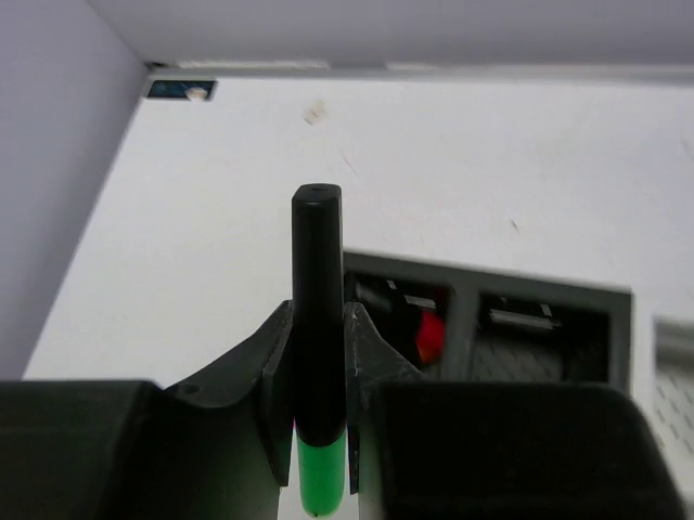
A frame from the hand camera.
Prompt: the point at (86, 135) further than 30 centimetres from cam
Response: Yes

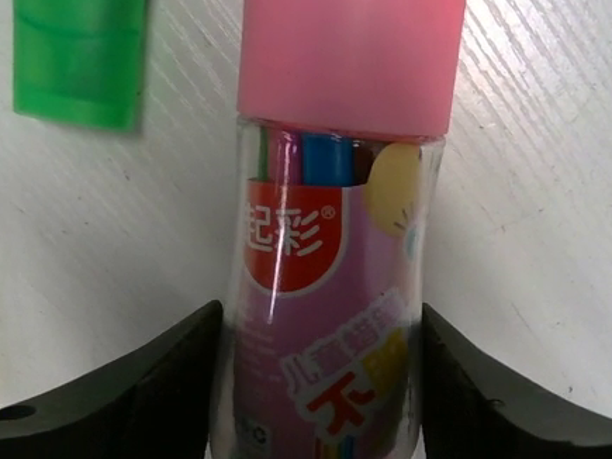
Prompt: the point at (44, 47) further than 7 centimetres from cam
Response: Yes

